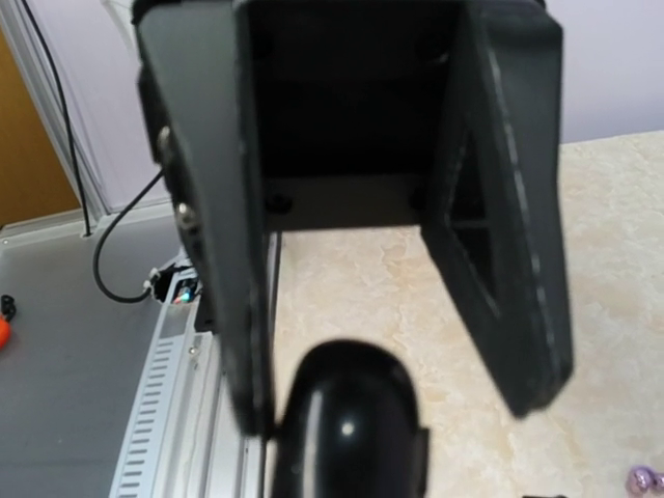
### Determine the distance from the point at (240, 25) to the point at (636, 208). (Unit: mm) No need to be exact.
603 millimeters.

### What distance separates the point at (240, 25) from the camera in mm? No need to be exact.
94 millimeters.

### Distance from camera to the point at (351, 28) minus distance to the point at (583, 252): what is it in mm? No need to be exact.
-415 millimeters.

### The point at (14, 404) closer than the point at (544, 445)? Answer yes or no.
No.

